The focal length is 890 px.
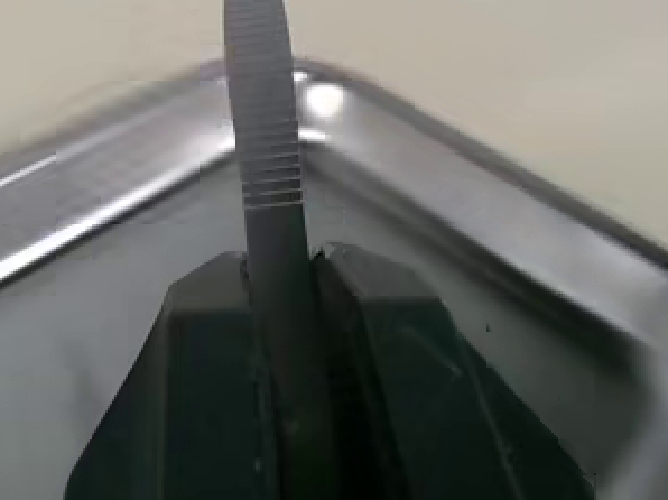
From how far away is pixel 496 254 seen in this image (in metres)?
0.301

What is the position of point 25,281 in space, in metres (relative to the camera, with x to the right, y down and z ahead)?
(-0.094, 0.010, 0.259)

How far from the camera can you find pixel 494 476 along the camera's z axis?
6.7cm

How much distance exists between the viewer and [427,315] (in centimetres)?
8.0

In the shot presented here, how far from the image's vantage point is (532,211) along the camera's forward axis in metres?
0.300

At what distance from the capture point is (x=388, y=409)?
0.070 metres

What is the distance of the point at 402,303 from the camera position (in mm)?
81

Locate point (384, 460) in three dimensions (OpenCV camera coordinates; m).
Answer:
(0.003, 0.016, 0.069)

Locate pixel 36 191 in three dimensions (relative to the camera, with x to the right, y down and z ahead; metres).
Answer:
(-0.093, -0.018, 0.265)

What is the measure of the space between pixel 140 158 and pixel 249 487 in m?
0.243

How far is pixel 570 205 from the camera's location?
11.71 inches

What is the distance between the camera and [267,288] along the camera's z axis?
92 millimetres

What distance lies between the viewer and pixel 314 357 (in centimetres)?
8.7

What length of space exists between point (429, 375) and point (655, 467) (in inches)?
7.75

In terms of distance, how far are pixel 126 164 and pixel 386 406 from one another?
23.5 cm
